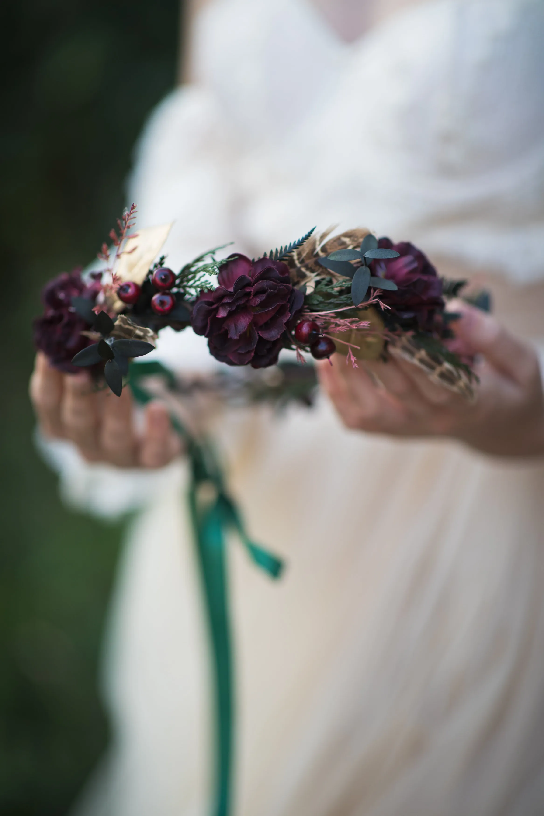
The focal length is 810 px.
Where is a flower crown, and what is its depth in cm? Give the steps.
Position in the image: (256, 306)
Edge pixels: (44, 303), (455, 316)
Apparent size = sqrt((455 - 44)^2 + (316 - 303)^2) = 411 px
Physical size ≈ 20.4 cm
Depth = focal length * physical size / apparent size = 810 * 20.4 / 411 = 40.2 cm
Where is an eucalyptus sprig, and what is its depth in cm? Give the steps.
Position in the image: (360, 267)
Edge pixels: (320, 258), (396, 284)
Apparent size = sqrt((396 - 320)^2 + (284 - 258)^2) = 80 px
Physical size ≈ 3.8 cm
Depth = focal length * physical size / apparent size = 810 * 3.8 / 80 = 38.5 cm
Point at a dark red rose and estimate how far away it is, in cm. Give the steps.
Position in the image: (247, 312)
Edge pixels: (222, 361), (273, 260)
Apparent size = sqrt((273 - 222)^2 + (361 - 260)^2) = 113 px
Physical size ≈ 5.2 cm
Depth = focal length * physical size / apparent size = 810 * 5.2 / 113 = 37.3 cm
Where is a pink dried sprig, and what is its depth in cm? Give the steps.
Position in the image: (118, 238)
Edge pixels: (105, 270), (134, 204)
Apparent size = sqrt((134 - 105)^2 + (270 - 204)^2) = 72 px
Physical size ≈ 3.5 cm
Depth = focal length * physical size / apparent size = 810 * 3.5 / 72 = 39.4 cm
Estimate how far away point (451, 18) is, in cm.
61.1
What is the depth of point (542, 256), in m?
0.615
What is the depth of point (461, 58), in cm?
60.7
